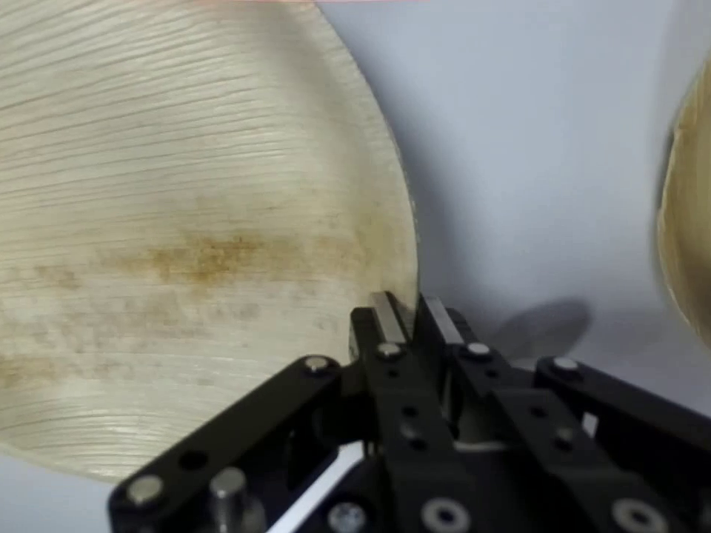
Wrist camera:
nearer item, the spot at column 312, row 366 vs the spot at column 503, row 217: The spot at column 312, row 366.
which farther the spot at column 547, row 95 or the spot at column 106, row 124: The spot at column 547, row 95.
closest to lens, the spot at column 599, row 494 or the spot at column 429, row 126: The spot at column 599, row 494.
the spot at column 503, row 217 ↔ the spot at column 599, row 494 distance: 18.4 cm.
